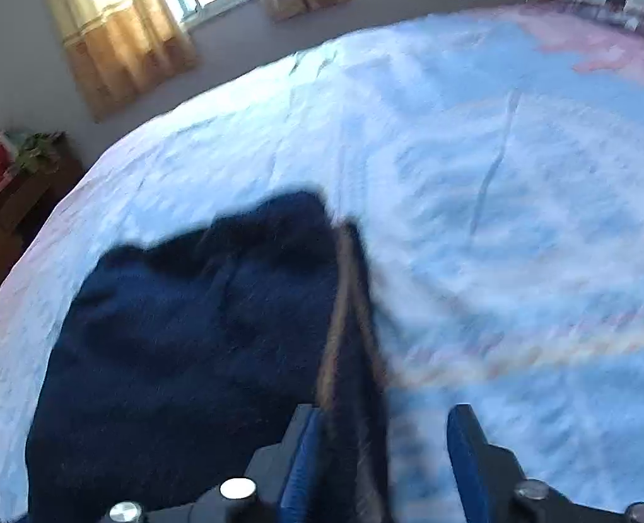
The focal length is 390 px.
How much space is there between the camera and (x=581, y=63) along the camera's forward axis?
39.2 cm

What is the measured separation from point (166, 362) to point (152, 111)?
2.200m

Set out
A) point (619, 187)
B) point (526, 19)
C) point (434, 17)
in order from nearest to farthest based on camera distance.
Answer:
point (619, 187) < point (526, 19) < point (434, 17)

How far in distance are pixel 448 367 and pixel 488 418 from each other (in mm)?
35

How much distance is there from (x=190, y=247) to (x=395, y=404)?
15.4cm

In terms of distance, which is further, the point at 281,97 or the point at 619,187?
the point at 281,97

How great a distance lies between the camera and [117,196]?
0.644 metres

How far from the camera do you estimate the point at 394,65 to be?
570 mm

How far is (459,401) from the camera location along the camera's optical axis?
6.19 inches

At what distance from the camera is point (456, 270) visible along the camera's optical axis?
0.703 feet

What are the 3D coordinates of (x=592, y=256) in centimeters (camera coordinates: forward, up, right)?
(18.1, 0.7, 15.2)

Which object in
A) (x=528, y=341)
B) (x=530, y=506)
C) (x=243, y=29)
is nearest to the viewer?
(x=530, y=506)

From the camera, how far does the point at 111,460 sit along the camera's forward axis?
0.136 m

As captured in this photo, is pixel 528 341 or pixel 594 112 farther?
pixel 594 112

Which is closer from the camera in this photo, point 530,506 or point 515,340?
point 530,506

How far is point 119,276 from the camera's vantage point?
0.244 meters

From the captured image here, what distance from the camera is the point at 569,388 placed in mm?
136

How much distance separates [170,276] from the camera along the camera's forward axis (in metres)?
0.227

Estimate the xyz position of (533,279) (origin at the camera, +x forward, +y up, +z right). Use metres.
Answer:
(0.188, -0.007, 0.114)

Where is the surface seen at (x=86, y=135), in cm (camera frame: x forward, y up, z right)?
(200.1, 82.5, -148.5)

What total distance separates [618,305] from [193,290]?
0.226 m

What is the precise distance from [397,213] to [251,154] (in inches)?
10.52

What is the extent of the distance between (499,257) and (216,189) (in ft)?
1.099
